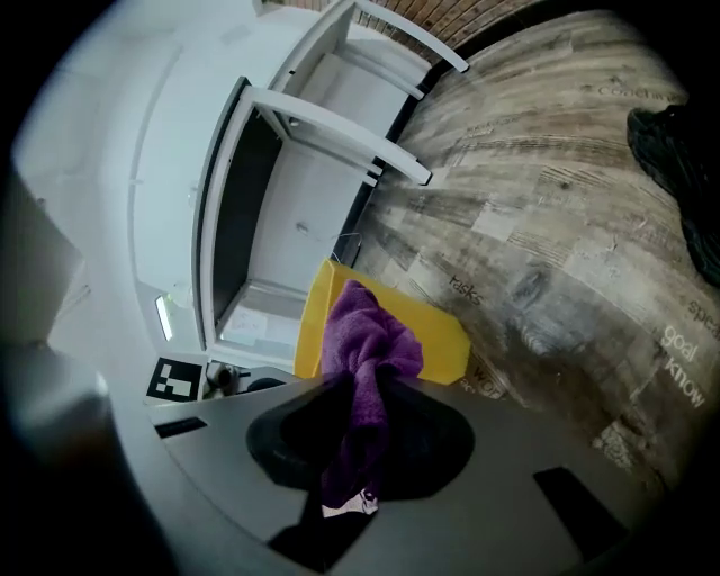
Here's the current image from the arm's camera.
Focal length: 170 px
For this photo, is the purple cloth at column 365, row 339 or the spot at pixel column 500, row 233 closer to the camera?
purple cloth at column 365, row 339
